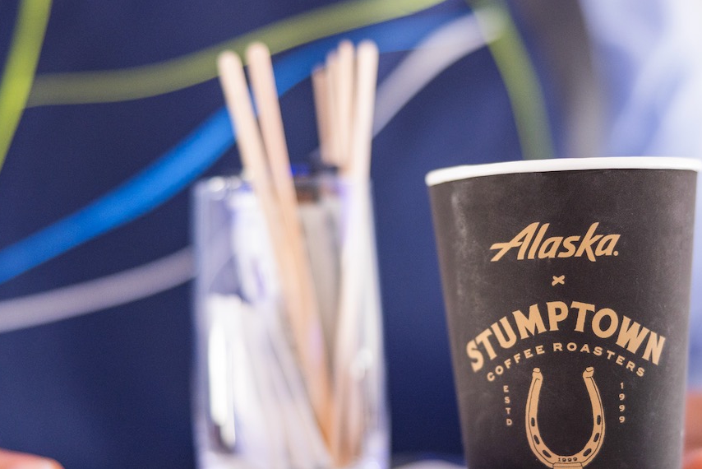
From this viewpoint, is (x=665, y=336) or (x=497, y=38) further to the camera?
(x=497, y=38)

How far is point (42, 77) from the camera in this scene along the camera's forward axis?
2.40 feet

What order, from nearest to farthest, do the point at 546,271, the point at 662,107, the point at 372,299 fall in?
the point at 546,271 < the point at 372,299 < the point at 662,107

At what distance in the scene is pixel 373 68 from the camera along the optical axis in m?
0.49

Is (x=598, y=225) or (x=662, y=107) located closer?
(x=598, y=225)

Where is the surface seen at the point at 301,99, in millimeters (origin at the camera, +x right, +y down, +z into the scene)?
(-37, -101, 791)

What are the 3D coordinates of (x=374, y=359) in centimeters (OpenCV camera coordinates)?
(1, 6, 52)

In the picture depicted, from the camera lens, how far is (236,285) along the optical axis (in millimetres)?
506

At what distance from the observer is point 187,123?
2.47 feet

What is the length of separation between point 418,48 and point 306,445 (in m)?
0.40

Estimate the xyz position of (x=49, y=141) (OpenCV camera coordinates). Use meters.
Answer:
(-0.21, -0.06, 0.73)

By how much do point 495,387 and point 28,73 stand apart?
0.48 metres

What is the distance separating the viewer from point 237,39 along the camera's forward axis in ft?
2.56

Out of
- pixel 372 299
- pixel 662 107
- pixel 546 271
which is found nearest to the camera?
pixel 546 271

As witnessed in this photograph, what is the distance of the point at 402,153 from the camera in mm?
783

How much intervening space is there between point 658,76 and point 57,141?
0.48 meters

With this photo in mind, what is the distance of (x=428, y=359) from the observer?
30.0 inches

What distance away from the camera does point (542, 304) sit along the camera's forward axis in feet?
1.13

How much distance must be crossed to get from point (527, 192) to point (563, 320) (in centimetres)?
4

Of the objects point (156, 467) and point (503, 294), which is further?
point (156, 467)

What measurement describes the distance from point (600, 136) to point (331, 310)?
375 mm

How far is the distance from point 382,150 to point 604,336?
0.46 meters

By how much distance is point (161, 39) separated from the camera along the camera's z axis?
0.76 metres
